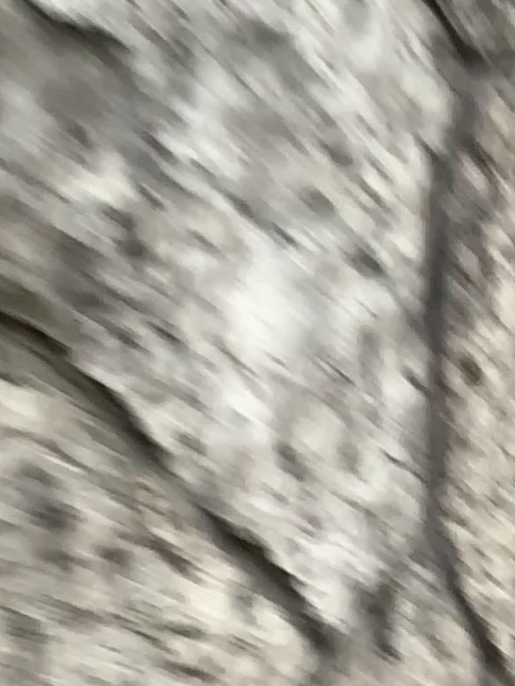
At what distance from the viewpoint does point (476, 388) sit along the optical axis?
1023 millimetres

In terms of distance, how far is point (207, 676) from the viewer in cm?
83

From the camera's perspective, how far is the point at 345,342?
2.97ft

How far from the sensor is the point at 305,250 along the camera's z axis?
875mm

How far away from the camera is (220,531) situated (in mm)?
824

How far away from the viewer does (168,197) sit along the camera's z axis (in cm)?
79

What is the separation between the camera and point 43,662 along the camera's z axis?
742 millimetres

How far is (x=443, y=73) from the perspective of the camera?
968mm
